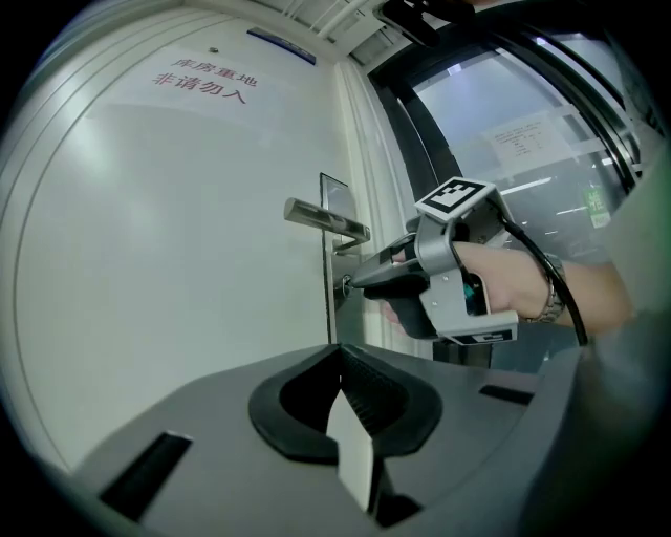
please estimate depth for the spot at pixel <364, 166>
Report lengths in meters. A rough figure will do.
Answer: Roughly 0.31m.
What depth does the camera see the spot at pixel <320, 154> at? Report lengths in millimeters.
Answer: Roughly 270mm.
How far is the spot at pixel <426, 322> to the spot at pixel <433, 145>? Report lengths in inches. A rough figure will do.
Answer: Roughly 32in.
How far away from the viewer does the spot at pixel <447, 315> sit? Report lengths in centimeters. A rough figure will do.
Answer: Roughly 10cm.
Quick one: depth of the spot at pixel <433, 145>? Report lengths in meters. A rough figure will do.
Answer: Roughly 0.54m.
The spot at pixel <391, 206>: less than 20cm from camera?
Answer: Nope.
